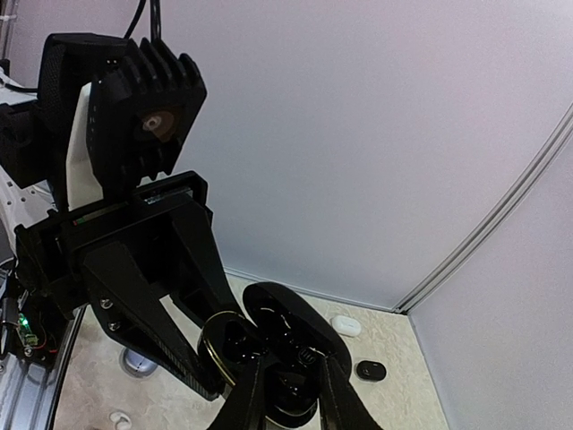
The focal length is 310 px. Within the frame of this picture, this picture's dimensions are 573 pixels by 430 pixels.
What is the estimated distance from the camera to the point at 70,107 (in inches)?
5.55

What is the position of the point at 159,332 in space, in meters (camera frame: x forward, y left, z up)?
(0.106, 0.050, -0.046)

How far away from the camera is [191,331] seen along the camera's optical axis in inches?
16.66

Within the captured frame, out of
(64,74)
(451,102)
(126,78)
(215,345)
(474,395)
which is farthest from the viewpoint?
(474,395)

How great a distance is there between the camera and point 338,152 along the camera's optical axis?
0.495 meters

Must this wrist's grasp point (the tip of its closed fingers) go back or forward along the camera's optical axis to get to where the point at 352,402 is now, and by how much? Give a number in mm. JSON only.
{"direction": "back", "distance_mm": 29}

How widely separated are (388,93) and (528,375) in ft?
1.932

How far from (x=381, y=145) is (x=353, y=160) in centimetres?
5.6

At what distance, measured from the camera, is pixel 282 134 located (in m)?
0.466

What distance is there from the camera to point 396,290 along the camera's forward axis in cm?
73.8

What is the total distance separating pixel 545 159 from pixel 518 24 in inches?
12.13

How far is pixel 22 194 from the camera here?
0.256 meters

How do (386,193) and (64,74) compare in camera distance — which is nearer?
(64,74)

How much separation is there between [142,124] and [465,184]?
0.630m

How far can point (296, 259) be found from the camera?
630 mm

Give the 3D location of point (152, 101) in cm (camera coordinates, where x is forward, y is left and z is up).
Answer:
(8.2, 4.1, 3.4)

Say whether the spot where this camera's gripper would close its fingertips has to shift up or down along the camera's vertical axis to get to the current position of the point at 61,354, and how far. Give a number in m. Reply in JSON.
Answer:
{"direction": "down", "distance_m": 0.125}

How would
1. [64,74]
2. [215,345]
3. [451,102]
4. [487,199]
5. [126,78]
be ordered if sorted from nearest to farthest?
[126,78], [215,345], [64,74], [451,102], [487,199]

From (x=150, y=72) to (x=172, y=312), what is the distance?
0.427m

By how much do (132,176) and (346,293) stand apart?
0.678m

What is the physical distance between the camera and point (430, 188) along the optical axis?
21.93 inches

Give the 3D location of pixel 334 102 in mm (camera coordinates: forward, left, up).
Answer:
(442, -71, 170)

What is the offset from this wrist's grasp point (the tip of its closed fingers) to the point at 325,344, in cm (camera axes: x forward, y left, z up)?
(0.4, -1.2, 0.8)

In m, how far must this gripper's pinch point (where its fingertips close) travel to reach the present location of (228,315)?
0.032

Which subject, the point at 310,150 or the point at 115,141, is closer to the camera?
the point at 115,141

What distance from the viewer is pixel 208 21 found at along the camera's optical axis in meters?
0.347

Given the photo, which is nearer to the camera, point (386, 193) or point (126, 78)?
point (126, 78)
